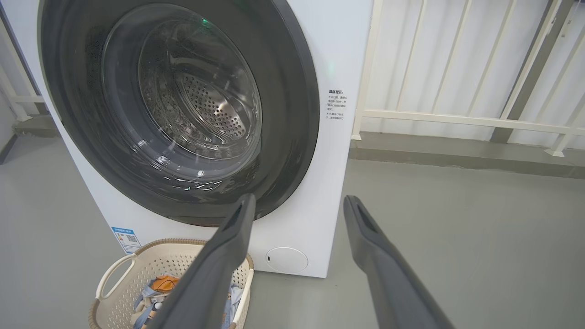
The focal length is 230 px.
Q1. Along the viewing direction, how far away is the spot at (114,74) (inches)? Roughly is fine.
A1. Around 16 inches

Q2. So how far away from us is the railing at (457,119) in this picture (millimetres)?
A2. Around 1181 millimetres

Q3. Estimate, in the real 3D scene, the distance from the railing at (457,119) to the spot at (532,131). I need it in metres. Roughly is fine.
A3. Around 0.54 metres

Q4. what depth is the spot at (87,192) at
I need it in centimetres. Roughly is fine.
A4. Around 91 centimetres

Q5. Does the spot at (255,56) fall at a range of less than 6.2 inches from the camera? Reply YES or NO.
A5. NO

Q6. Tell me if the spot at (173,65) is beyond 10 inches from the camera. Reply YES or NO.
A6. YES

